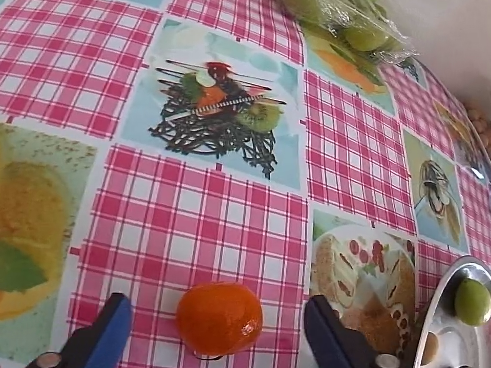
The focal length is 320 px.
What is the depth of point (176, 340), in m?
0.14
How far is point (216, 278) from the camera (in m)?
0.16
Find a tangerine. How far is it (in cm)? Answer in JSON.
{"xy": [219, 319], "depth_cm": 11.8}
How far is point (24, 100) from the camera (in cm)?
14.5
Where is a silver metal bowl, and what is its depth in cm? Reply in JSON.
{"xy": [452, 351], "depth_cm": 21.0}
